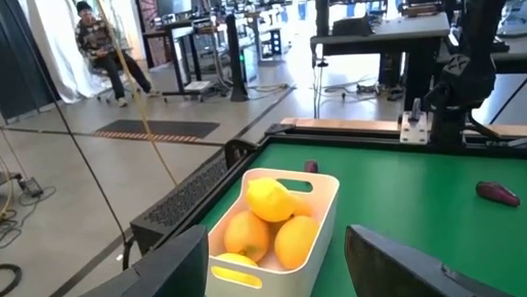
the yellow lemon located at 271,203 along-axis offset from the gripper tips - 27.9 centimeters
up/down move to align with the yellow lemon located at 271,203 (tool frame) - down by 10.2 centimeters
